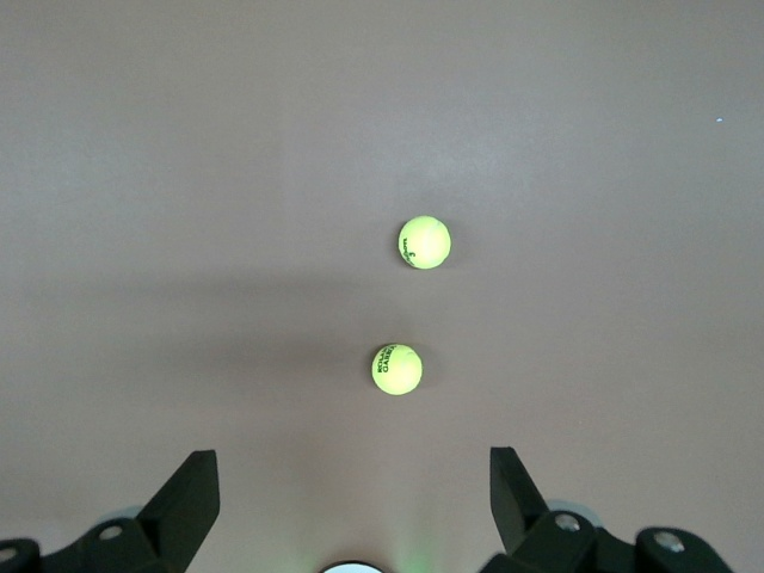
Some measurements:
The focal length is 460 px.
The real-world width of the ball at (425, 239) is close to 65 mm.
Along the camera's viewing axis, the ball at (425, 239) is 574 mm out.
